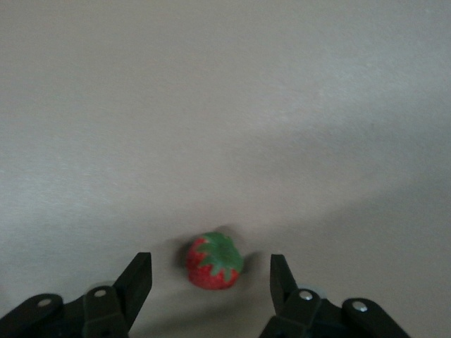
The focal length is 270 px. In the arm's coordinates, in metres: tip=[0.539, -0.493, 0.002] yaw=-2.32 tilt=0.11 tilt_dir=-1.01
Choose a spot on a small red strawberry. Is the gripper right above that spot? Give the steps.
Small red strawberry: pixel (215, 262)
Where the gripper would land: (210, 275)
Error right in the picture ≈ 0.003 m
Error up in the picture ≈ 0.013 m
Picture right, in the arm's axes = (cos(yaw), sin(yaw)) = (cos(-2.32), sin(-2.32)) = (-0.681, -0.732)
Picture up, in the arm's axes = (-sin(yaw), cos(yaw)) = (0.732, -0.681)
Move = error right · picture right + error up · picture up = 0.003 · (-0.681, -0.732) + 0.013 · (0.732, -0.681) = (0.007, -0.011) m
Goal = tip + move = (0.539, -0.493) + (0.007, -0.011) = (0.546, -0.504) m
Distance to move = √(0.007² + (-0.011)²) = 0.013 m
Lined up (within 0.02 m)? 0.013 < 0.02, so yes
